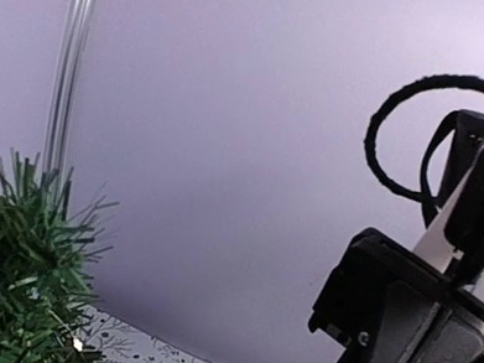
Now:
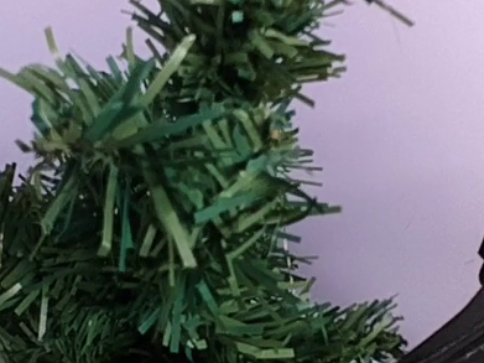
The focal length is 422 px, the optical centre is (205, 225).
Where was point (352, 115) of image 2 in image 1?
[180, 172]
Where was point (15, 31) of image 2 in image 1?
out of view
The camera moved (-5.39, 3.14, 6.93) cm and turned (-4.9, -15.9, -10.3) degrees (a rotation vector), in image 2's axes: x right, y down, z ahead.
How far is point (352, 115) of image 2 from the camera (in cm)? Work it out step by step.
Match in image 1: (180, 172)
Lens distortion: too large to triangulate
Estimated depth ≈ 61.9 cm
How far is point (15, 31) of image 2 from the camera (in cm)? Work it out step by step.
Match in image 1: out of view, so can't triangulate
Estimated depth ≈ 44.2 cm
